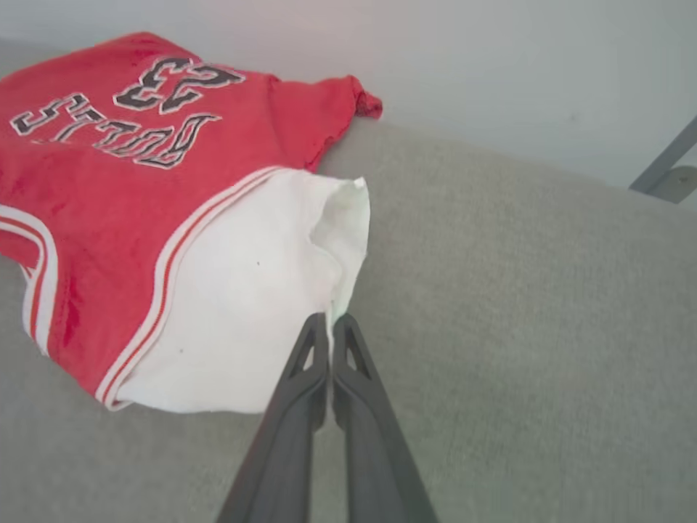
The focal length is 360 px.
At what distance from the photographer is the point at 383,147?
1.025ft

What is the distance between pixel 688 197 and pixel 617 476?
48.5 centimetres

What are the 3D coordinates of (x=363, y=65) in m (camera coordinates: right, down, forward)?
(0.018, -0.230, 0.423)

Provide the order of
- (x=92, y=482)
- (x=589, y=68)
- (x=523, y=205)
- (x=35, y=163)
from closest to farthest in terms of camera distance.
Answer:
(x=92, y=482) → (x=35, y=163) → (x=523, y=205) → (x=589, y=68)

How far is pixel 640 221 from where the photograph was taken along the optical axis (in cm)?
29.6

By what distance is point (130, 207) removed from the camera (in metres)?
0.212

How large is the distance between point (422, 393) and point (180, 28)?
0.505 meters

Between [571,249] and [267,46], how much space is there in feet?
1.304

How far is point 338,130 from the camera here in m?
0.317

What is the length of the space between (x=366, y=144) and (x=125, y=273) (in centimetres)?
21.3

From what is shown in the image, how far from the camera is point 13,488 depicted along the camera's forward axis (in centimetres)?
17.2

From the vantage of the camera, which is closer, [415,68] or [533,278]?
[533,278]

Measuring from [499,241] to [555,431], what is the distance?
0.409 ft

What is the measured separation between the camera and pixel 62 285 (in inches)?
7.53

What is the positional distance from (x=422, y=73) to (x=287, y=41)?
6.41 inches

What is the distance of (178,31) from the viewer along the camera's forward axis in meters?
0.443

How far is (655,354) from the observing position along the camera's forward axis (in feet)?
0.771

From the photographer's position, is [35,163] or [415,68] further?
[415,68]

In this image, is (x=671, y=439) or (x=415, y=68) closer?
(x=671, y=439)

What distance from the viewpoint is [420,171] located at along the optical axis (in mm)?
298

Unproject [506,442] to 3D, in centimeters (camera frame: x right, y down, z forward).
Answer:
(8.5, 9.8, 20.0)

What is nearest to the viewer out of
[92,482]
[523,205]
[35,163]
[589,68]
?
[92,482]

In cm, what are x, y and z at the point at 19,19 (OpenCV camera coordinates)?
(-48.8, -36.0, 48.3)
